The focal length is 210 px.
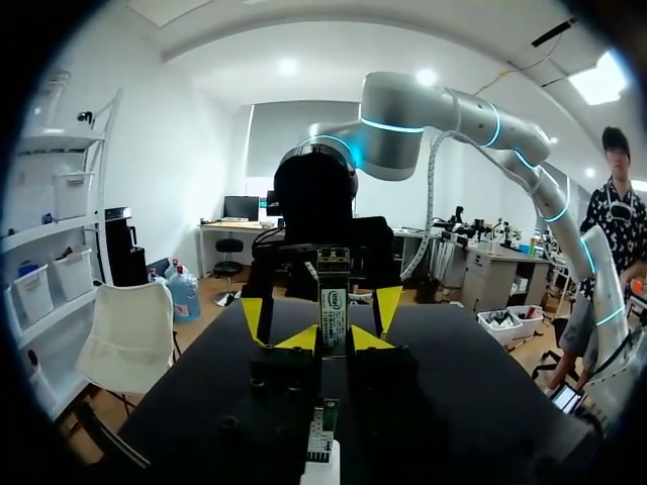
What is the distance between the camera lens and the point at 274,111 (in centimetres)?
267.9

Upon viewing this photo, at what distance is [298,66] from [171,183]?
76.21 inches

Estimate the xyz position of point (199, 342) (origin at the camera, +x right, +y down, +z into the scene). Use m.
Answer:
(-0.275, 0.195, 0.343)

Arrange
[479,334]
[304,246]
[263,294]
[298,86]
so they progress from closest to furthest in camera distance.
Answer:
[263,294] → [304,246] → [479,334] → [298,86]

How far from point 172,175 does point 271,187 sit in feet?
4.842

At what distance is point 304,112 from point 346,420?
3.328m

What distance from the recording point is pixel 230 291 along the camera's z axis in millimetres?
2123

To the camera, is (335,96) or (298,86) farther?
(335,96)

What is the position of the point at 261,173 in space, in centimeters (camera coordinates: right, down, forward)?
(-107.1, -110.0, 290.6)

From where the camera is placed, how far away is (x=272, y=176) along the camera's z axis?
2900mm

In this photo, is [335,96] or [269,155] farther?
[269,155]

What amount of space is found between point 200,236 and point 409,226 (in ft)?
9.337

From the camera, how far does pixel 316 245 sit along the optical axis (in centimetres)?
19.9

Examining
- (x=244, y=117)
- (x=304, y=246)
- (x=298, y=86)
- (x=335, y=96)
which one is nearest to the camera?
(x=304, y=246)

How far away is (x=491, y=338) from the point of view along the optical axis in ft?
1.249

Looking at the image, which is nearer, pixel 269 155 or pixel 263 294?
pixel 263 294

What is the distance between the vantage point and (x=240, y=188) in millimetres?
2961

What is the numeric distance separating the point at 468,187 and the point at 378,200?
4.628ft

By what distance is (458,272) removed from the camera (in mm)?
2417

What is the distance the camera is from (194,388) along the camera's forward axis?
0.739 ft

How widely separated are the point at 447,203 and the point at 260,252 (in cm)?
308.1

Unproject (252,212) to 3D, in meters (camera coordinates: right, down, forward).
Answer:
(-1.204, -0.513, 2.973)

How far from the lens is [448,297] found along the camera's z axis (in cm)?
231.5
